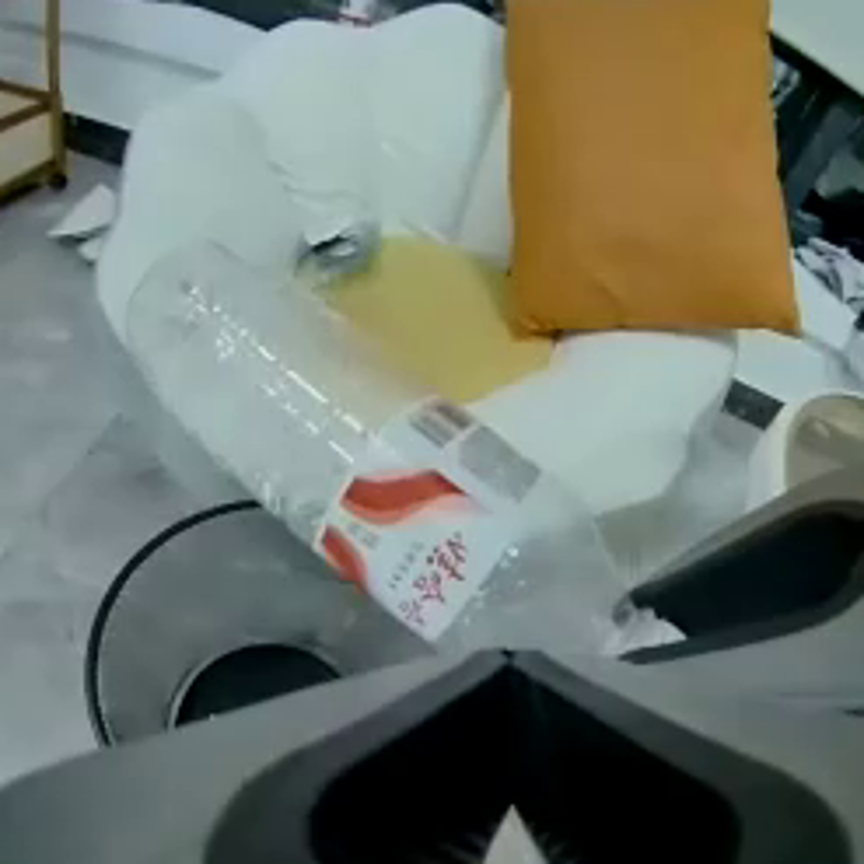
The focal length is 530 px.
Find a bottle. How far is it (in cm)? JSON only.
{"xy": [449, 529], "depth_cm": 14.2}
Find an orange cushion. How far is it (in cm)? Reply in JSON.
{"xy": [645, 169], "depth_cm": 62.5}
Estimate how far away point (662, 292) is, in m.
0.654
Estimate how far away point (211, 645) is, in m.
0.483
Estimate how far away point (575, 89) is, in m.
0.648
